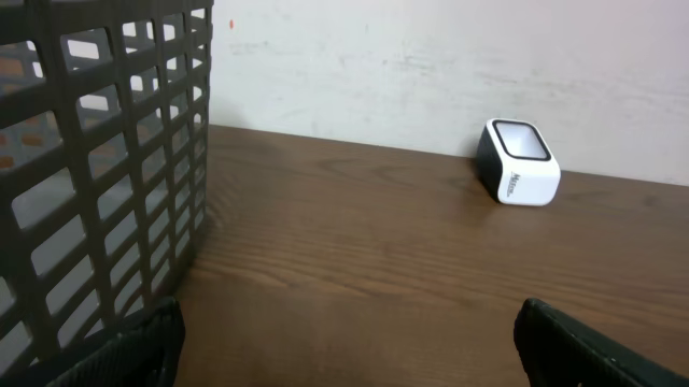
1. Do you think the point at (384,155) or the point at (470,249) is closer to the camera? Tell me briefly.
the point at (470,249)
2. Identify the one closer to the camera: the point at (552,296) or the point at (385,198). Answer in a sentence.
The nearer one is the point at (552,296).
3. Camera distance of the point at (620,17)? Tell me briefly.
Around 0.509 m.
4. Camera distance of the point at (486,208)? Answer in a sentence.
I'd say 0.485 m.
